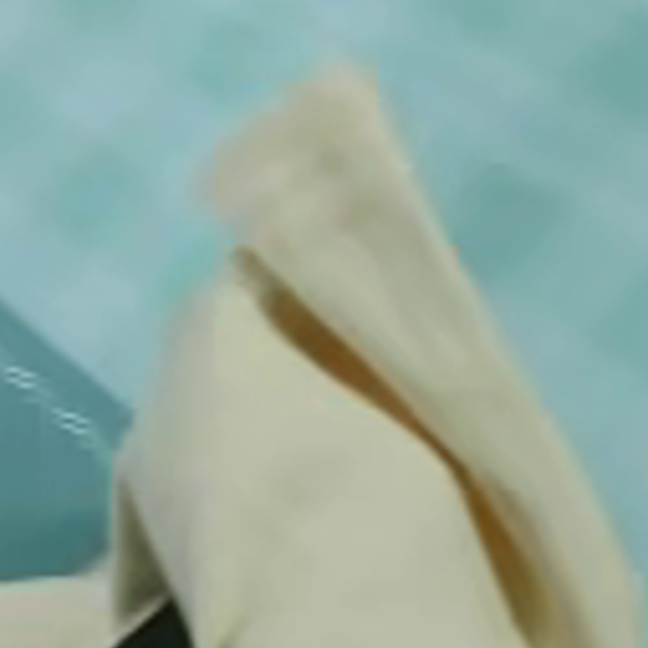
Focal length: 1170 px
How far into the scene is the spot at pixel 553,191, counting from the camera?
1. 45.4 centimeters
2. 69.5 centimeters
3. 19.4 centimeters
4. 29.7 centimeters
1. 45.4 centimeters
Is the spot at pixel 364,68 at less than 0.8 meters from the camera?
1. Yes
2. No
1. Yes
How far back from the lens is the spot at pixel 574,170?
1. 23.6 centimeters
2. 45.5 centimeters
2. 45.5 centimeters
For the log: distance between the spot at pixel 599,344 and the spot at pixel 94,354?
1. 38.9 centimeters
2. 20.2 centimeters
2. 20.2 centimeters
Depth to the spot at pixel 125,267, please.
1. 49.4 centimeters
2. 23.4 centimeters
1. 49.4 centimeters
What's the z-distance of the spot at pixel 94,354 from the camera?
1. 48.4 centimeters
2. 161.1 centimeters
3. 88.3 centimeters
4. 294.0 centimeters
1. 48.4 centimeters
